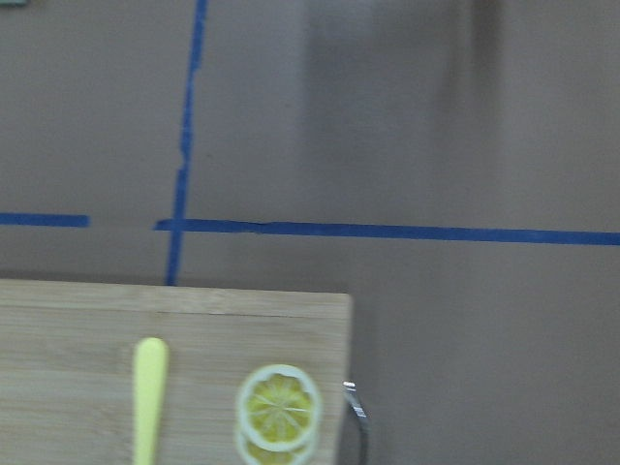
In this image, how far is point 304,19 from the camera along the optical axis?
374 mm

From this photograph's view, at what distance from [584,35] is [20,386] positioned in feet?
1.697

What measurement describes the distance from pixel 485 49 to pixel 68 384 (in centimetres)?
41.5

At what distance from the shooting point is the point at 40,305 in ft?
1.103

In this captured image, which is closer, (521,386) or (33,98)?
(521,386)

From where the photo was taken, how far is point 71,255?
1.168 feet

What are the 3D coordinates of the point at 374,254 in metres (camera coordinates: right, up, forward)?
(0.049, -0.018, 0.349)

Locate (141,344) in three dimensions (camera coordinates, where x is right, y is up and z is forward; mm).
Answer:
(-122, -82, 324)

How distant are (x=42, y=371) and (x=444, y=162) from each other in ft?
1.126

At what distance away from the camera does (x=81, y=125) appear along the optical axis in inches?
14.53

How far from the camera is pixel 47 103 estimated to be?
0.372m

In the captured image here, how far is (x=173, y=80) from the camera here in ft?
1.217

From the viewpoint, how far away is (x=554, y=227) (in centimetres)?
34.7

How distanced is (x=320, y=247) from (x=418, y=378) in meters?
0.123

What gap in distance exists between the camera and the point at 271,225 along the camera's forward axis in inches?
13.94

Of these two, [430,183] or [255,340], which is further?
[430,183]

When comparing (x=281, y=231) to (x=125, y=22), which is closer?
(x=281, y=231)

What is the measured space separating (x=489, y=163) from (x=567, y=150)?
62mm

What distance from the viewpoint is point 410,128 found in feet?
1.181

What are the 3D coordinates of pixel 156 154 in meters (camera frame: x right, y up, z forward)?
(-0.126, 0.062, 0.364)

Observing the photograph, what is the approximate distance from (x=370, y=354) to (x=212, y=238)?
0.151 m
